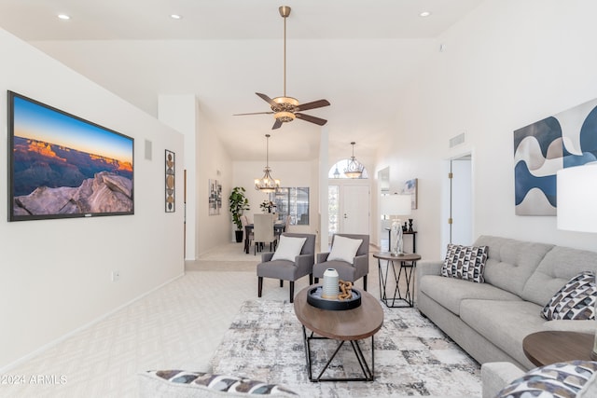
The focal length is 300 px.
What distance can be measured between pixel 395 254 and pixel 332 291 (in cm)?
169

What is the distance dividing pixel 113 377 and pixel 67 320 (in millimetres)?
1036

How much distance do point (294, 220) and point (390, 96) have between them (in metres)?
5.80

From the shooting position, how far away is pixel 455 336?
2547 mm

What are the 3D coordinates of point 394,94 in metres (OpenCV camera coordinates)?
(2.07, -2.26, 6.58)

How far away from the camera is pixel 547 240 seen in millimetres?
2854

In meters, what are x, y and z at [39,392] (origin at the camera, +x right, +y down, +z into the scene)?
(-1.65, 1.24, 1.94)

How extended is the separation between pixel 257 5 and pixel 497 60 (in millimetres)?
3194

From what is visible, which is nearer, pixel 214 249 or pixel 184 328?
pixel 184 328

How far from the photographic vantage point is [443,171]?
4906 mm

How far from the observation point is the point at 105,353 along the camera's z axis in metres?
2.46

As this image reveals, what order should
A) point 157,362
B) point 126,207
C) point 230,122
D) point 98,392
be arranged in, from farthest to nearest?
point 230,122 > point 126,207 > point 157,362 > point 98,392

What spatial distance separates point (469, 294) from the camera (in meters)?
2.57

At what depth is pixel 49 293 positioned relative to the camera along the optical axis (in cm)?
257

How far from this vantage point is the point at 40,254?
2500 millimetres

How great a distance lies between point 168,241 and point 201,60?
11.5ft

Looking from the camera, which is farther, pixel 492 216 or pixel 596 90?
pixel 492 216

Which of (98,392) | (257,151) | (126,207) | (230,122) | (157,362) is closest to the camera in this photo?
(98,392)

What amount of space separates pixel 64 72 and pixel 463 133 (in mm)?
4727

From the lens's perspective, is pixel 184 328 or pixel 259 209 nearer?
pixel 184 328

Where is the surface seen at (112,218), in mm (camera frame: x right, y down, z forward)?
(-2085, 219, 3400)

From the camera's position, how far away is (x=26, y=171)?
2361 mm

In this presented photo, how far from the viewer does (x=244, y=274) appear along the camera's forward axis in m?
5.33
